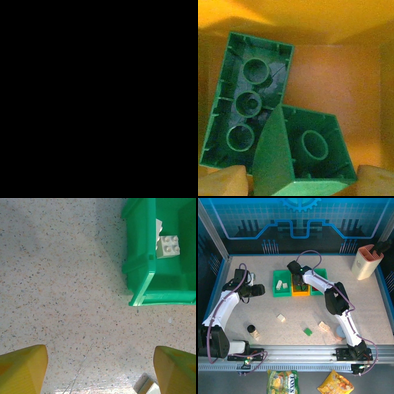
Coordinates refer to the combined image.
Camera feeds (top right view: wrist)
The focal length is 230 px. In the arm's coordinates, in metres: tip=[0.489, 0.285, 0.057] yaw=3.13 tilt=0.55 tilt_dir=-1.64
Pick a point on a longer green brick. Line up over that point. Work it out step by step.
Longer green brick: pixel (248, 104)
Going straight down, the gripper lands at: (301, 177)
Error right in the picture ≈ -0.025 m
Error up in the picture ≈ 0.030 m
Picture right, in the arm's axes = (cos(yaw), sin(yaw)) = (cos(3.13), sin(3.13)) = (-1.000, 0.012)
Picture up, in the arm's axes = (-sin(yaw), cos(yaw)) = (-0.012, -1.000)
Move = error right × picture right + error up × picture up = -0.025 × (-1.000, 0.012) + 0.030 × (-0.012, -1.000) = (0.025, -0.030) m
New position = tip + move = (0.489, 0.285) + (0.025, -0.030) = (0.514, 0.255) m
Length of the move = √(0.025² + (-0.030)²) = 0.039 m
Lined up to begin with (within 0.02 m)? 0.039 ≥ 0.02, so no
